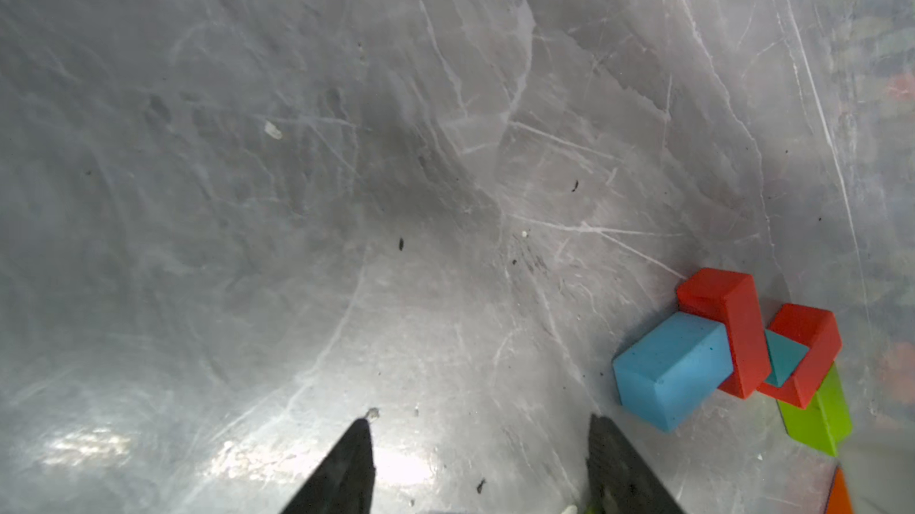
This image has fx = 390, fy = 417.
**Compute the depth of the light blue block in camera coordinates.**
18.6 centimeters

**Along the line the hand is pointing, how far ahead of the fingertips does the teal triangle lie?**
10.7 centimeters

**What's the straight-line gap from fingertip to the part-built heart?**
18.2 centimeters

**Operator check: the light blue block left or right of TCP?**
right

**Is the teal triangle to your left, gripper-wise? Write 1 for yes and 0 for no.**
0

